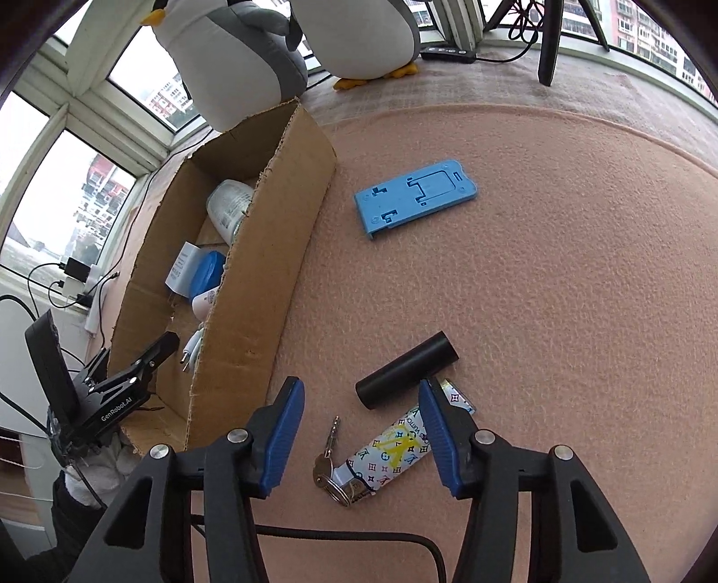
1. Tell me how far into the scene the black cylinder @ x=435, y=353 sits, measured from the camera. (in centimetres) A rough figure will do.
12
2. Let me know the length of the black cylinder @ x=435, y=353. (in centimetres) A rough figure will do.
5
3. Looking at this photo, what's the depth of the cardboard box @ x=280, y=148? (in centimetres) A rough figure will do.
14
